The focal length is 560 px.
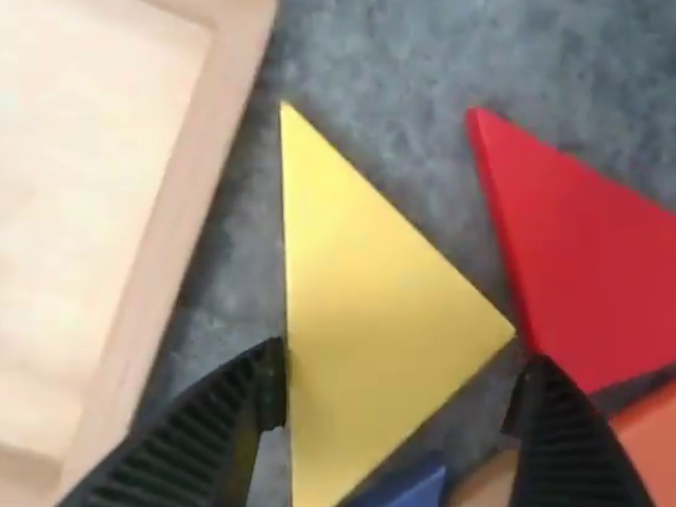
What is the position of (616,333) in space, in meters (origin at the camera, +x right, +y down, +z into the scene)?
(0.061, 0.018, 0.128)

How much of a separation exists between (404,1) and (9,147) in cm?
8.8

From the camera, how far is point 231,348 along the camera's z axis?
0.13 m

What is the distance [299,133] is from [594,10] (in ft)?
0.23

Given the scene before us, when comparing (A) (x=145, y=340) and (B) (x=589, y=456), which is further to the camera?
(A) (x=145, y=340)

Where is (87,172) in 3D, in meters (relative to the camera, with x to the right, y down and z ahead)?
(-0.052, -0.017, 0.116)

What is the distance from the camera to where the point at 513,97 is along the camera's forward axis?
0.13 m

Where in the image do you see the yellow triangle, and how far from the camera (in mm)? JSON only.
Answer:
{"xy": [369, 345], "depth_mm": 119}

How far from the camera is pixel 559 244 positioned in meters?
0.12

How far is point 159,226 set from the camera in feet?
0.37

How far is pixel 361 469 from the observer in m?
0.12

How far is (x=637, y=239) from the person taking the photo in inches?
4.96

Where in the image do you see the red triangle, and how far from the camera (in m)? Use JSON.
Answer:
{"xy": [591, 270], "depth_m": 0.126}

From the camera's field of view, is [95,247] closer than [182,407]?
No

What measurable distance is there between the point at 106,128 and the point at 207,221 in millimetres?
28

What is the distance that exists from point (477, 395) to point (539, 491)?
0.05 meters

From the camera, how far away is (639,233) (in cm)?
12.6

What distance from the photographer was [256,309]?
0.417 ft
